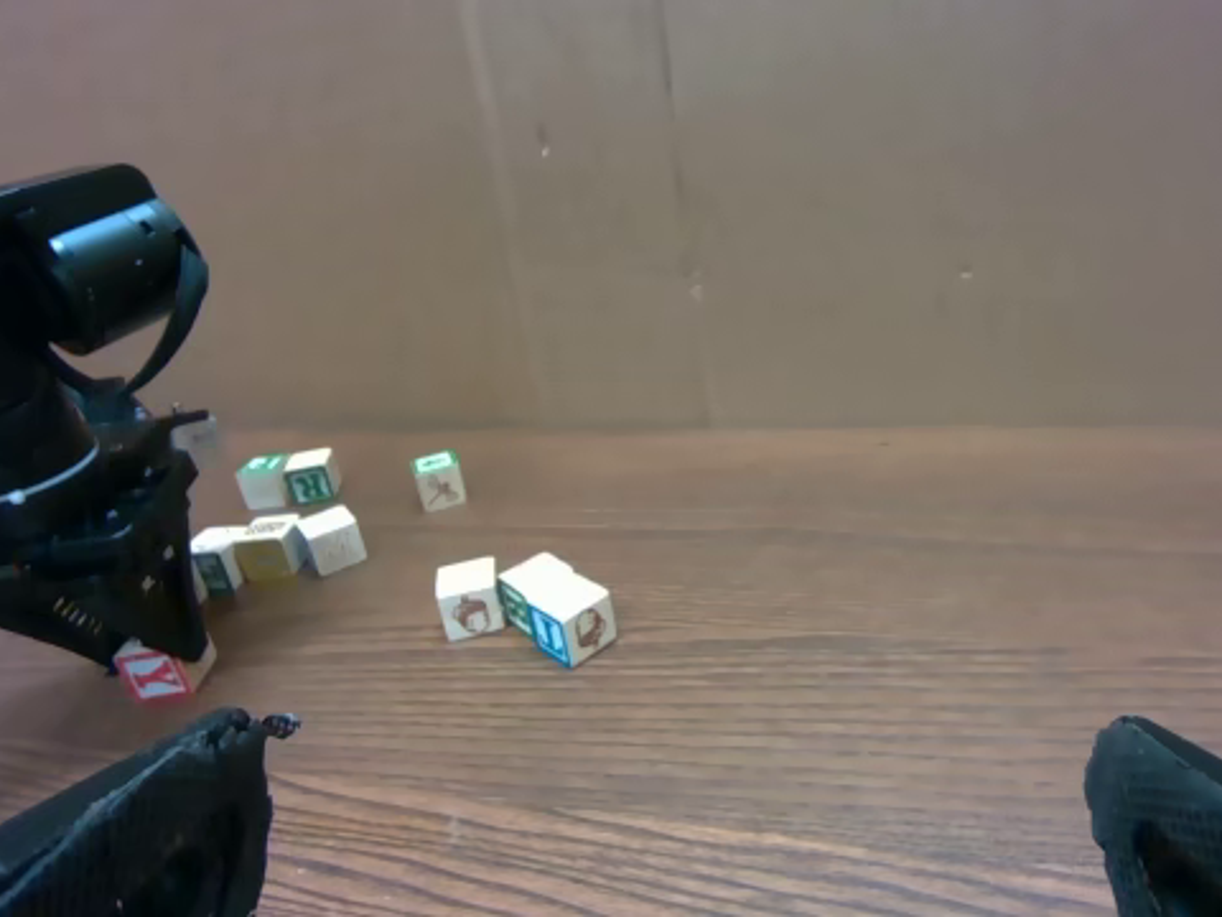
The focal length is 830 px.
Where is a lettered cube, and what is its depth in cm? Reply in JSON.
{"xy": [159, 676], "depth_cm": 41.2}
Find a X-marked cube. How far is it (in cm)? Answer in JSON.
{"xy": [273, 559], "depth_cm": 50.9}
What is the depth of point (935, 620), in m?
0.41
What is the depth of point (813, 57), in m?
0.53
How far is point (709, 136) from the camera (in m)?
0.57
